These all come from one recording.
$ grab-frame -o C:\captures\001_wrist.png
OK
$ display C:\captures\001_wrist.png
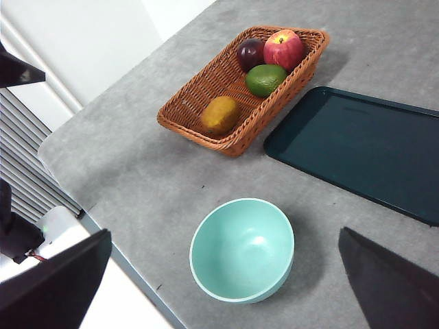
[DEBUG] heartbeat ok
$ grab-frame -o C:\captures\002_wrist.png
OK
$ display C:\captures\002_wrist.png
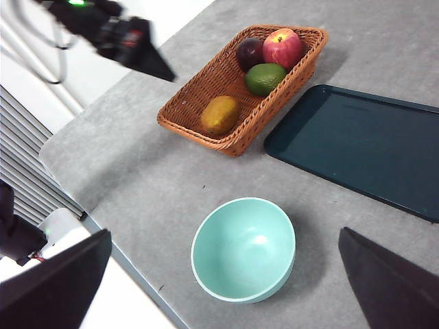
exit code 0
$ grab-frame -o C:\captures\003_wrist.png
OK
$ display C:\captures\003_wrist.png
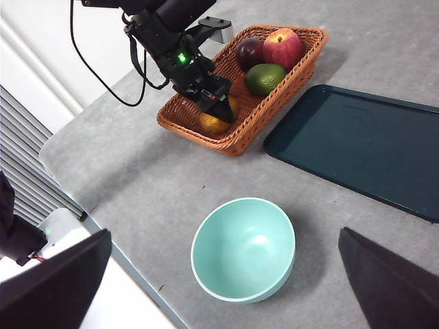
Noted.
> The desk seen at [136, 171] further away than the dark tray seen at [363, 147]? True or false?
true
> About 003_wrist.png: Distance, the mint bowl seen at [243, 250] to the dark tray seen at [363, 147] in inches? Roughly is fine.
around 8 inches
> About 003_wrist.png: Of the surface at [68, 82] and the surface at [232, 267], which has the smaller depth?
the surface at [232, 267]
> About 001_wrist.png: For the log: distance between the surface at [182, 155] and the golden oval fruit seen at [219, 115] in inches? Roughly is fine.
around 4 inches
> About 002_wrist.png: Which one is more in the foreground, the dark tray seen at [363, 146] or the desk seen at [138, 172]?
the dark tray
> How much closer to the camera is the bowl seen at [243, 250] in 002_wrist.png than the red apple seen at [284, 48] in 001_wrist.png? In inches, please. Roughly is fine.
5 inches
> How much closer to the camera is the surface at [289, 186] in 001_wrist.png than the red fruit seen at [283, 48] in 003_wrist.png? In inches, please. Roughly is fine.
3 inches
